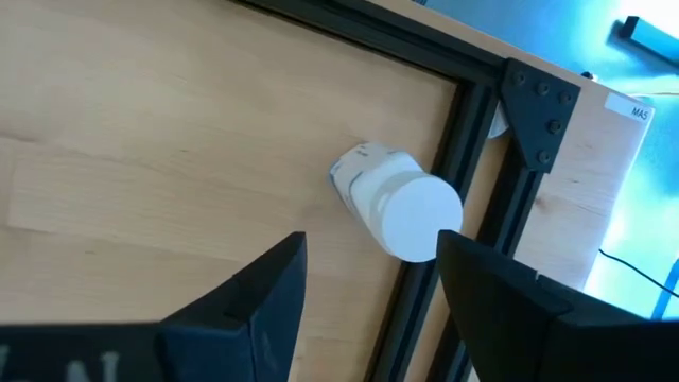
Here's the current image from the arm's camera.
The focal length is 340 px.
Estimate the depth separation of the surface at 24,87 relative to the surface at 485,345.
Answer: 95mm farther.
